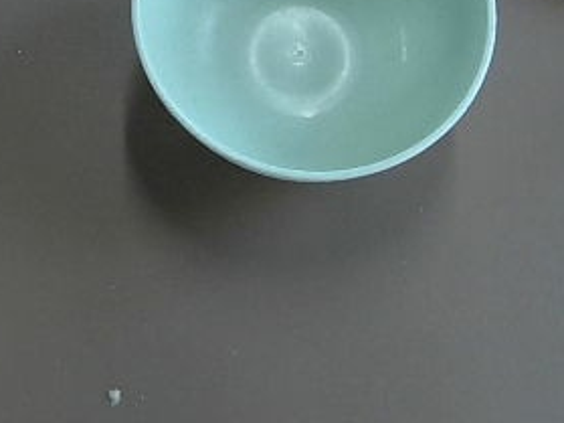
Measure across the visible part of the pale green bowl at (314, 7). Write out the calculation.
Actual span ≈ 13.3 cm
Edge pixels: (132, 14), (494, 14)
Span in the image = 494 - 132 = 362 px
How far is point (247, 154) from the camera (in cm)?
33.6
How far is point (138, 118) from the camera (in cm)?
39.2
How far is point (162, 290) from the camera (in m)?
0.37
